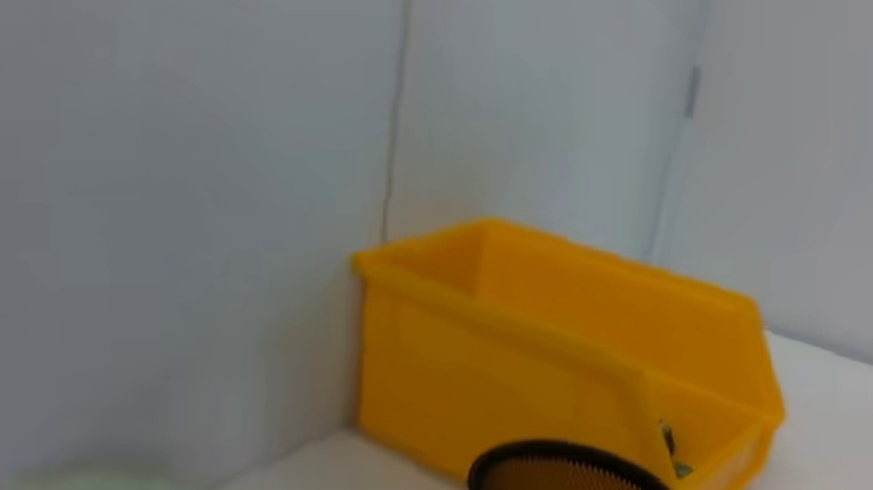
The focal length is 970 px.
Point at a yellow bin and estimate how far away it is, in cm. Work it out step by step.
Location: (508, 331)
Edge pixels: (363, 323), (783, 419)
Apparent span = sqrt((783 - 363)^2 + (419 - 323)^2) = 431 px
True span ≈ 24.3 cm
Distance from the camera = focal length * true span / apparent span = 970 * 24.3 / 431 = 54.7 cm
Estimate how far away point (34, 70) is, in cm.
37.2
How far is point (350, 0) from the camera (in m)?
0.49
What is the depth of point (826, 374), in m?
0.76
